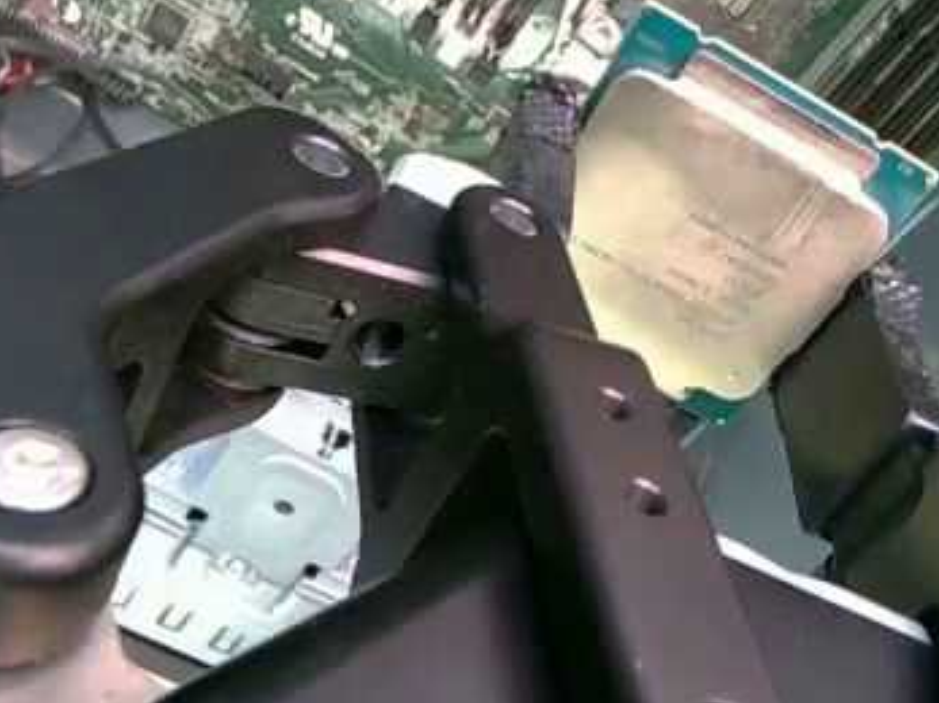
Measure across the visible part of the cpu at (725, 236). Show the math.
Actual size ≈ 4.2 cm
Edge pixels: (578, 146), (836, 304)
Size in pixels = √((836 - 578)² + (304 - 146)²) = 303 px
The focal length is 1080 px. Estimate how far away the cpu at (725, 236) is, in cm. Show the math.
Depth = focal length × actual size / size in pixels = 1080 × 4.2 / 303 = 15.0 cm
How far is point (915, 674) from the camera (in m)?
0.088
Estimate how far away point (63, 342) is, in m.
0.069
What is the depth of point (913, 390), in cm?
13.3
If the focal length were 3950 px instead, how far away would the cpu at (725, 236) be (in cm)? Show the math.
Depth = focal length × actual size / size in pixels = 3950 × 4.2 / 303 = 54.8 cm
